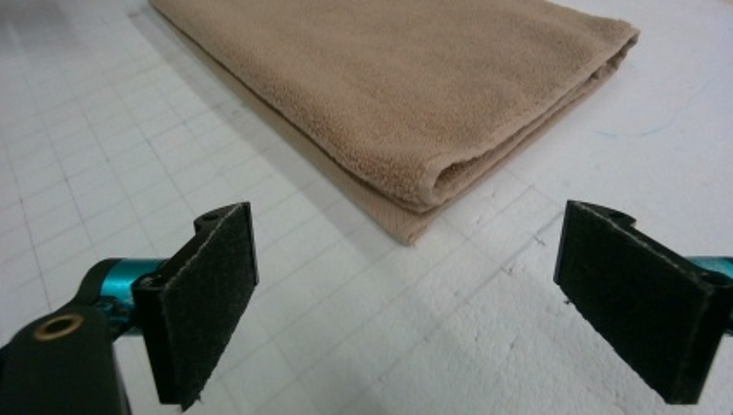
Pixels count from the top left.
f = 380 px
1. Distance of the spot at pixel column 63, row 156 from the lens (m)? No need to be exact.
0.22 m
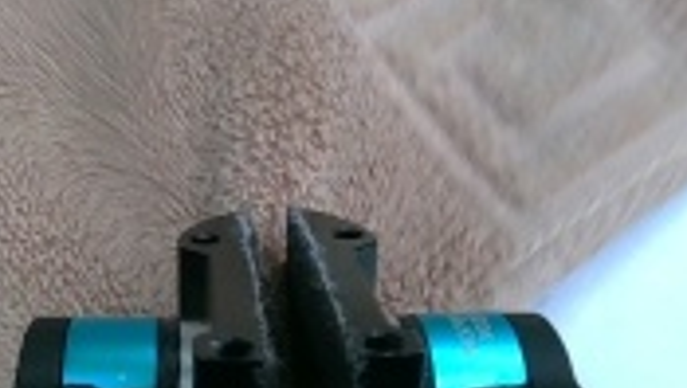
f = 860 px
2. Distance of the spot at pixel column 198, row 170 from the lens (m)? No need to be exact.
0.13 m
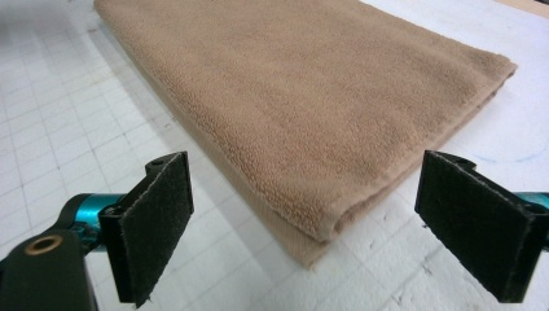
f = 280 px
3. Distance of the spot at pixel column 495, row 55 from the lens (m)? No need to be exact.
0.20 m
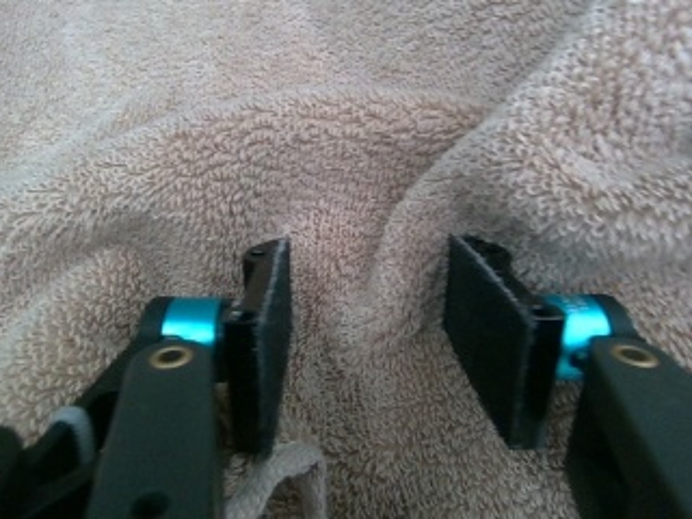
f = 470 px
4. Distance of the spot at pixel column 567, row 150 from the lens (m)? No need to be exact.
0.10 m
